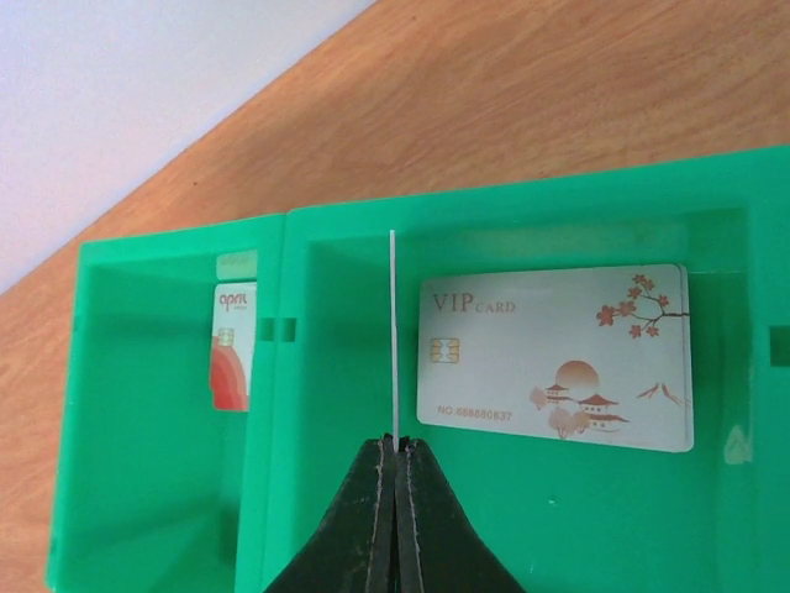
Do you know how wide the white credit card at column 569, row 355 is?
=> Just about 5.4 centimetres.
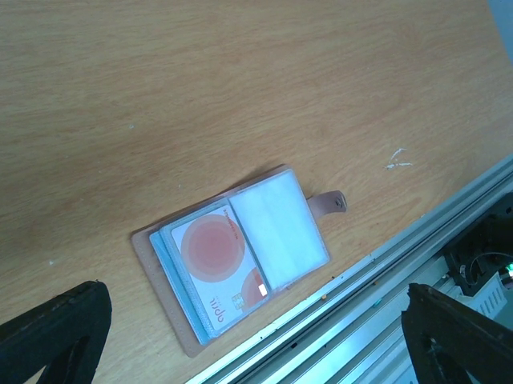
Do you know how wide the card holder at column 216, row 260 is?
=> Just about 9.9 centimetres.
